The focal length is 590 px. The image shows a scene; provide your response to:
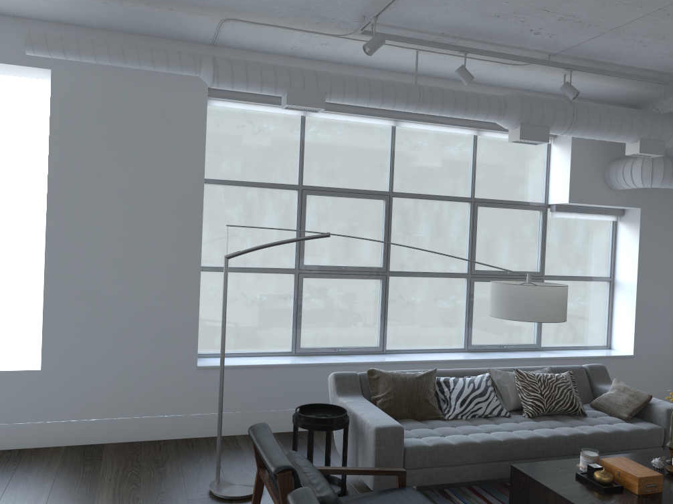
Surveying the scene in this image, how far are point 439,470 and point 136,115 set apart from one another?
3.45 meters

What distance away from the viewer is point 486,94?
4.90 meters

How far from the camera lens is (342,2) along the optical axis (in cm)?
387

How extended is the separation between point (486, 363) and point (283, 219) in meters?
14.7

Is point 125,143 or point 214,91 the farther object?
point 214,91

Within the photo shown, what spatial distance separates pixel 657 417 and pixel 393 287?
59.1 ft

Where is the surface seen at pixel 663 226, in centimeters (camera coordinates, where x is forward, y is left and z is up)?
(642, -354, 28)

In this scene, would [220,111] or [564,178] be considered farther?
[220,111]

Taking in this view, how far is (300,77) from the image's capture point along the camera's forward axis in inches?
172

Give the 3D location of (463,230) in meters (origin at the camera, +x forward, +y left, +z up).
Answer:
(24.28, -5.22, 0.86)

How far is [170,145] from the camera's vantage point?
4.77 meters

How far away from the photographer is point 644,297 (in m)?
6.36

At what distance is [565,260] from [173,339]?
25158 millimetres

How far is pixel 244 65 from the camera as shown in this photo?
4.25 m

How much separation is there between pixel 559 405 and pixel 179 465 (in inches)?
112

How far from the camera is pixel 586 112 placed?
5140 mm

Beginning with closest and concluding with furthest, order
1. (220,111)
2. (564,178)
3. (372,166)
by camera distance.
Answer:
(564,178) → (220,111) → (372,166)

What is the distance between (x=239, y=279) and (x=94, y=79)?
14.6 metres

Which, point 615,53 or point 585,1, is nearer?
point 585,1

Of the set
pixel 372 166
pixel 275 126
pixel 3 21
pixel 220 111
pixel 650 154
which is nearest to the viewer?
pixel 3 21

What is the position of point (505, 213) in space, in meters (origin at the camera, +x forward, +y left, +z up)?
(26.16, -7.45, 1.70)

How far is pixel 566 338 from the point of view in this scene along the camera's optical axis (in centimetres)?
2688

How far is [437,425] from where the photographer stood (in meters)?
4.17
